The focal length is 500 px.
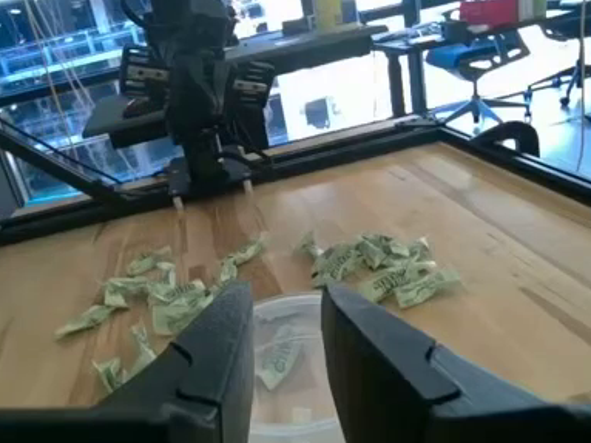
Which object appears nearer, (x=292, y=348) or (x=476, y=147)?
(x=292, y=348)

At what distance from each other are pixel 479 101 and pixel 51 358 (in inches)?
121.76

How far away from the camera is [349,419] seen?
0.292 feet

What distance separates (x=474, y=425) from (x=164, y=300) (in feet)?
1.495

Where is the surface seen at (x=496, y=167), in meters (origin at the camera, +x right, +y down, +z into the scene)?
(0.253, -0.069, 0.666)

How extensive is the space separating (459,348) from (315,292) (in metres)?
0.138

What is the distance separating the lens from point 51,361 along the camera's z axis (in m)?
0.422

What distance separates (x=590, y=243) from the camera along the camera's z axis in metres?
0.466

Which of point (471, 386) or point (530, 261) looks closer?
point (471, 386)

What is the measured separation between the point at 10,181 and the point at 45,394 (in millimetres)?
512

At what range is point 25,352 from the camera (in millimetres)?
441

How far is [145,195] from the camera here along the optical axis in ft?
2.388

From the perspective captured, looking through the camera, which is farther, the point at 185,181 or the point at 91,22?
the point at 91,22

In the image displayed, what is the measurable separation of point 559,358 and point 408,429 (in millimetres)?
325

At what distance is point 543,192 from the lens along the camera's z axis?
575 mm

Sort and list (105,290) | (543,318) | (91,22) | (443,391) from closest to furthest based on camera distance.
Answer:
(443,391) < (543,318) < (105,290) < (91,22)

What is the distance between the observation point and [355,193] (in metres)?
0.665

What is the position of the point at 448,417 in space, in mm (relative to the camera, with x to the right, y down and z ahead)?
(17, 22, 58)

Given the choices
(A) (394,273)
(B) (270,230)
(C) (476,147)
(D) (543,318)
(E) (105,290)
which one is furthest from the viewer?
(C) (476,147)

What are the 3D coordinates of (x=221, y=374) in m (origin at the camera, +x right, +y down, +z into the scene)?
(-0.010, 0.020, 0.066)

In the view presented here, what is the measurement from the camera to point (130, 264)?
0.573 m

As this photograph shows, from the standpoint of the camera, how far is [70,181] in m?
0.676

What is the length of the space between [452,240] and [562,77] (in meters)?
3.500
